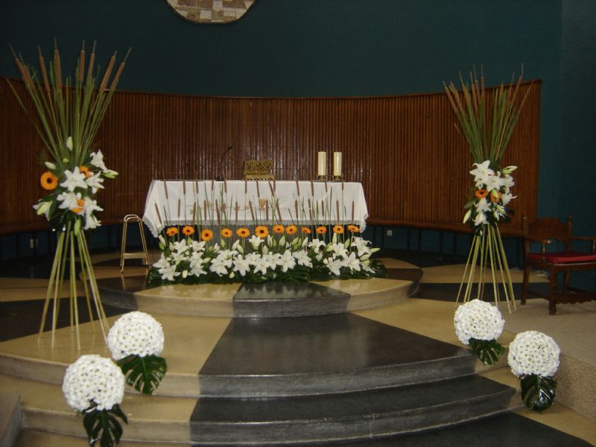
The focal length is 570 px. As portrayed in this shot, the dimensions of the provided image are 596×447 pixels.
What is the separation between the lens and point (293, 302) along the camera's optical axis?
4.11m

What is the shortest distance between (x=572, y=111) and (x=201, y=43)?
4999 millimetres

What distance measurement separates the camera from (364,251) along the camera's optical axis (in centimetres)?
501

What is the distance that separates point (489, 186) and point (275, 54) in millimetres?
5015

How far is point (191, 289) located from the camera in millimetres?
4430

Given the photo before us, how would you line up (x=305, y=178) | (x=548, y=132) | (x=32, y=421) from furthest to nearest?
(x=305, y=178)
(x=548, y=132)
(x=32, y=421)

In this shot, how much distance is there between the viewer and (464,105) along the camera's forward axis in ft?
24.4

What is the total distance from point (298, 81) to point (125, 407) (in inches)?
250

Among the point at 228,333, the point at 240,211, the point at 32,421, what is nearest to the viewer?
the point at 32,421

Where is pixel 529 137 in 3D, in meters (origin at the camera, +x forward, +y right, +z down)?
(6.59, 2.68, -1.00)

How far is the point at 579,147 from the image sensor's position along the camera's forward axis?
6.19 metres

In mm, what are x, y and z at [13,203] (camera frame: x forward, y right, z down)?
(6793, -3409, -236)

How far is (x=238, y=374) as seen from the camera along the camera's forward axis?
9.64ft

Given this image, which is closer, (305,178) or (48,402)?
(48,402)

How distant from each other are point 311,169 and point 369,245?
141 cm

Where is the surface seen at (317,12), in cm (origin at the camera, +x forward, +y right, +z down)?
(819, 28, -305)

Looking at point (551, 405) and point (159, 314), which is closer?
point (551, 405)

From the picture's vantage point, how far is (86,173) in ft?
10.5

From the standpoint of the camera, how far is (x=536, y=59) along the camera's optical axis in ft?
21.1

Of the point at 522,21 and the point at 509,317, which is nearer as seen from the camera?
the point at 509,317

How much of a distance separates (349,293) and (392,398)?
4.51 feet

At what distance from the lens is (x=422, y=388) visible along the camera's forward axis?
3119mm

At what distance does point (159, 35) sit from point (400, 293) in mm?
5411
